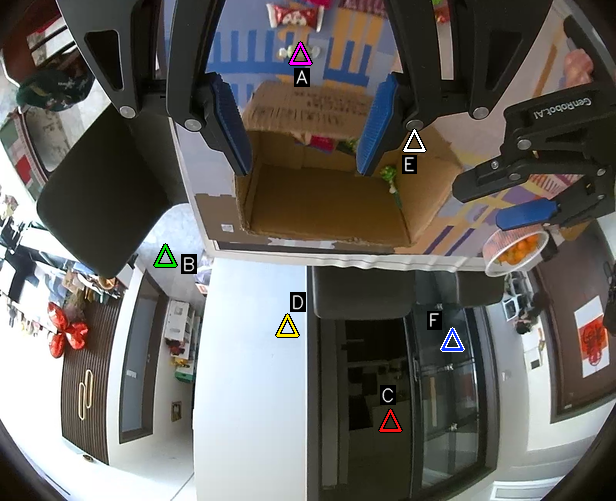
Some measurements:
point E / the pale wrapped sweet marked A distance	0.17m
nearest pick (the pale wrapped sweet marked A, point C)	the pale wrapped sweet marked A
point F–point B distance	2.68m
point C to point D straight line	2.91m
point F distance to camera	1.47m
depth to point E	0.20m
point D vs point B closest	point D
